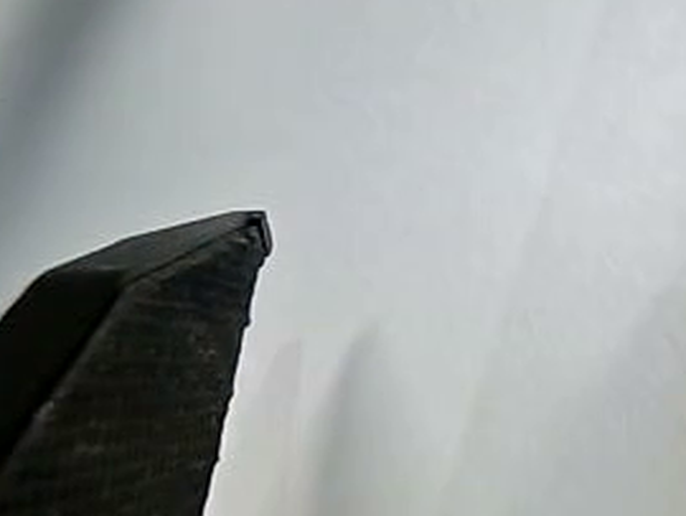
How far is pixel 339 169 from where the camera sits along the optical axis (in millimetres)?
131

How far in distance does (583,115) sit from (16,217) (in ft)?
0.351

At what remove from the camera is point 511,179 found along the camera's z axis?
116mm

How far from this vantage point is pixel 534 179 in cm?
11.5

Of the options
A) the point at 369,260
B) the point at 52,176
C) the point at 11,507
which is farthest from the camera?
the point at 52,176

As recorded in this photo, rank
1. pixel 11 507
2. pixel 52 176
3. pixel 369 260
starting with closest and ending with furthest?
pixel 11 507 → pixel 369 260 → pixel 52 176

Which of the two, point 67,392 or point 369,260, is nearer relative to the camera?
point 67,392

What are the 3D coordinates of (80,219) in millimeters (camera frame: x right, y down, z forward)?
(-47, -8, 151)

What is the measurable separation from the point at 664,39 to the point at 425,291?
0.054m

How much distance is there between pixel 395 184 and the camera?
126 millimetres

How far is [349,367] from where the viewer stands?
0.392 feet

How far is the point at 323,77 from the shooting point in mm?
139

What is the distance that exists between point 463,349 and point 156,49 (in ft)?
0.296

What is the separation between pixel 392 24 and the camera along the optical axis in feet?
0.445

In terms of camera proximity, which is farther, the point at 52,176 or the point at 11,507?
the point at 52,176

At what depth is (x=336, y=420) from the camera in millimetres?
118

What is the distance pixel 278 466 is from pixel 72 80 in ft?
0.302

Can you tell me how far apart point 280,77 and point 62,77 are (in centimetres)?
5.0

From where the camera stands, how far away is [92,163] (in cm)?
15.5

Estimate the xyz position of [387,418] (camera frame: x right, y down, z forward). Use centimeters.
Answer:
(0.7, 2.3, 11.4)

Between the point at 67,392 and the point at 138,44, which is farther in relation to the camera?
the point at 138,44

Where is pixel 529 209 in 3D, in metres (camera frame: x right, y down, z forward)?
(0.028, -0.007, 0.113)
